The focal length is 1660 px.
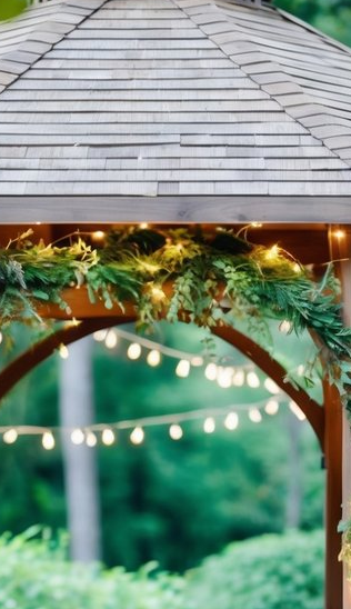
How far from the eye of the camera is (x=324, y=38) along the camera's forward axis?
25.2ft

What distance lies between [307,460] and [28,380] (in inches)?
143

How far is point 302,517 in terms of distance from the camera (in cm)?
1926

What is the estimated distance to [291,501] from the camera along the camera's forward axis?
1841 cm

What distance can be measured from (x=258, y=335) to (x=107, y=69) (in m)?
1.31

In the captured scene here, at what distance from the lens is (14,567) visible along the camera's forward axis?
35.3ft

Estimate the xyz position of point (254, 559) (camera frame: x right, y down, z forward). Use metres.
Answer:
(0.54, 1.71, 11.06)

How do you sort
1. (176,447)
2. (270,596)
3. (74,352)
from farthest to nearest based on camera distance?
(176,447) → (74,352) → (270,596)

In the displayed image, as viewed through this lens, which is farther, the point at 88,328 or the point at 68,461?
the point at 68,461

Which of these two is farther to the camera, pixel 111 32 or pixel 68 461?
pixel 68 461

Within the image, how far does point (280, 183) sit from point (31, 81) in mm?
1227

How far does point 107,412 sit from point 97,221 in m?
14.5

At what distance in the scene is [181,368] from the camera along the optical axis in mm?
9020

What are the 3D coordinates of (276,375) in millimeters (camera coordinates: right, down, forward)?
(486, 341, 8021)

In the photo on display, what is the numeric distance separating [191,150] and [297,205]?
0.49 meters

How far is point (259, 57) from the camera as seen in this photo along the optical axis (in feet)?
22.0

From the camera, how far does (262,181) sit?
591 cm

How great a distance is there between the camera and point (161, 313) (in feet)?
20.4

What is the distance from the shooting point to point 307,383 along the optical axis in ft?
18.7

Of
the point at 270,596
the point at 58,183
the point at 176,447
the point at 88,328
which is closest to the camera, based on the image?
the point at 58,183

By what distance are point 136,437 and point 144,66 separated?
12.9ft

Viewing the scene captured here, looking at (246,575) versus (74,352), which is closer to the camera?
(246,575)

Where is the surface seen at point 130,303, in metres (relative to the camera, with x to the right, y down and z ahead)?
(-0.17, 0.00, 6.37)
